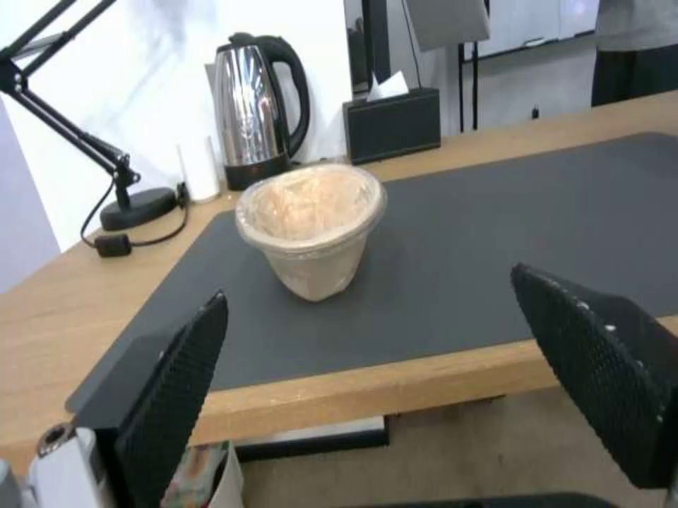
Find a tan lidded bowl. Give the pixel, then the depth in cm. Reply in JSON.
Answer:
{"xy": [310, 225], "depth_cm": 40.2}

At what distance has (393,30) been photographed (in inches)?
102.46

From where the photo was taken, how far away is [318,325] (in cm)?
31.5

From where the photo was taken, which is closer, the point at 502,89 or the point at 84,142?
the point at 84,142

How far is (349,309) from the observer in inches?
12.79

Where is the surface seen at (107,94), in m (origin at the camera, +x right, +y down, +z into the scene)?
(-0.573, -0.302, 0.843)

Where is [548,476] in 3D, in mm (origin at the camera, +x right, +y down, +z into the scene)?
(718, 564, 1154)

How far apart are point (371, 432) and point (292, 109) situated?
97.9 centimetres

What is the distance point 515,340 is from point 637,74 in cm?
109.4

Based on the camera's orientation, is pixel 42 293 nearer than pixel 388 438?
Yes

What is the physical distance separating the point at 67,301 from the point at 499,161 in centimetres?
68.8

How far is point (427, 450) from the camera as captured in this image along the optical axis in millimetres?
1301

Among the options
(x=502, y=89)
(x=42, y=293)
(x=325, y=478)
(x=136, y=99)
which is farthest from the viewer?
(x=502, y=89)

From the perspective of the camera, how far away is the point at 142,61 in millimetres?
817

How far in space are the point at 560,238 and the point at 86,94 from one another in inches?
40.58

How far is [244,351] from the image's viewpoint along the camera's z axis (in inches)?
12.07

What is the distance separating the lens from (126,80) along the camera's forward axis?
831 millimetres

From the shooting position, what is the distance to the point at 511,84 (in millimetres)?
2713
